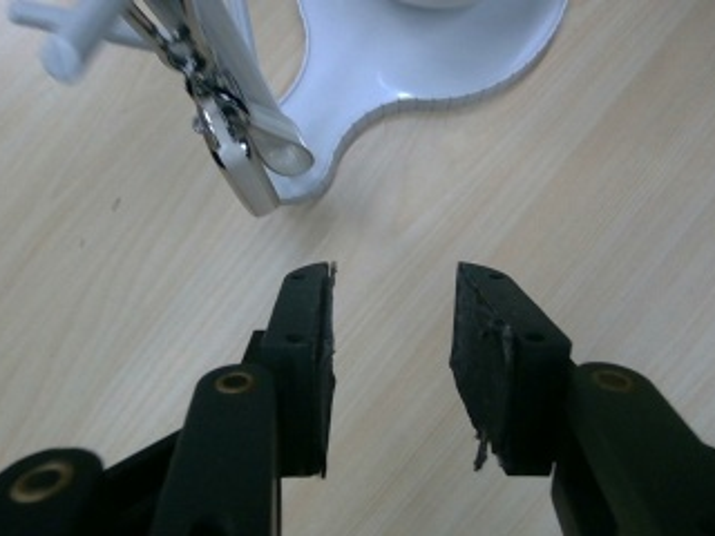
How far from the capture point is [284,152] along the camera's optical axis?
0.24 m

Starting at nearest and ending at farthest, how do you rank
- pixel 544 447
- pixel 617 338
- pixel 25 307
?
pixel 544 447, pixel 617 338, pixel 25 307

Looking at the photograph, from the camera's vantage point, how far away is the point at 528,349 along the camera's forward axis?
0.07 m

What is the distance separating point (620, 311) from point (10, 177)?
1.297 ft

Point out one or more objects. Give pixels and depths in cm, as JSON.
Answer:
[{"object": "clip", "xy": [237, 157], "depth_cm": 19.3}]

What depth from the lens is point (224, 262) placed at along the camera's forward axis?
0.30 metres

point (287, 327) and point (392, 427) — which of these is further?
point (392, 427)

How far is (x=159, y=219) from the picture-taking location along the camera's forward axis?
1.010ft

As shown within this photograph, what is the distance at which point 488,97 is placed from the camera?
303mm

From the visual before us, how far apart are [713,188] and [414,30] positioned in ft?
0.67

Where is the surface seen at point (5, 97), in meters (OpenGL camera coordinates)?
(-0.236, 0.115, -0.322)

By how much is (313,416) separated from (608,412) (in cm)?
4.3

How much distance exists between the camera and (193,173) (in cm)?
30.9

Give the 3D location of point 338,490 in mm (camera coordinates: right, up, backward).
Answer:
(-11, -132, -288)

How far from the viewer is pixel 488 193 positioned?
29.8cm

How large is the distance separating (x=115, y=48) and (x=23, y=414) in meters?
0.24

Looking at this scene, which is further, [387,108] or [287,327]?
[387,108]

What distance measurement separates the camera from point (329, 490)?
28.8 cm
